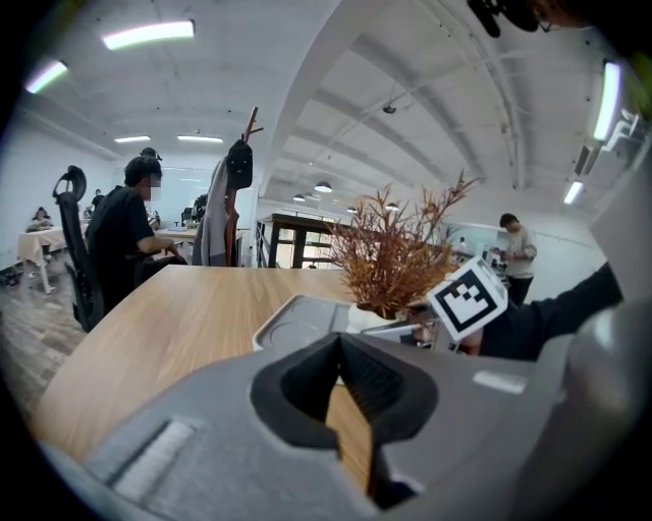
I need to know: is the spot at (447,143) over 500 centimetres from the camera?
no
Range to the spot at (261,281) (centimetres)?
approximately 51.7 centimetres
Give me the range from the camera to the spot at (361,320). Report lengths in centimetres.
approximately 24.3 centimetres
Which of the spot at (345,304) and the coat stand near (231,217) is the camera farther from?
the coat stand near (231,217)
Guess how far the spot at (263,121) is from the lens. Report lengths in centimetres.
approximately 293.6 centimetres
how far is it the coat stand near (231,217) to the spot at (447,143)
Report lengths in centimetres.
approximately 485.7 centimetres
depth of the spot at (318,188)
Report lengths in centimetres.
approximately 411.1 centimetres
Give the depth of the spot at (279,223) relative to the camera. Report lengths in centimetres.
approximately 77.0 centimetres
